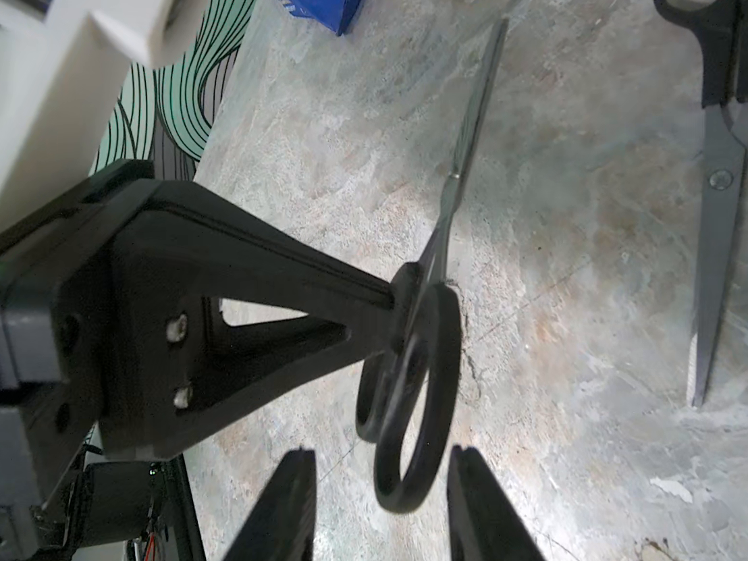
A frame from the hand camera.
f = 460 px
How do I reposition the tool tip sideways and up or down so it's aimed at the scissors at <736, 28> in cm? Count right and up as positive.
(12.0, 7.1)
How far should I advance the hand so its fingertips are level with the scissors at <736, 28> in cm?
9.9
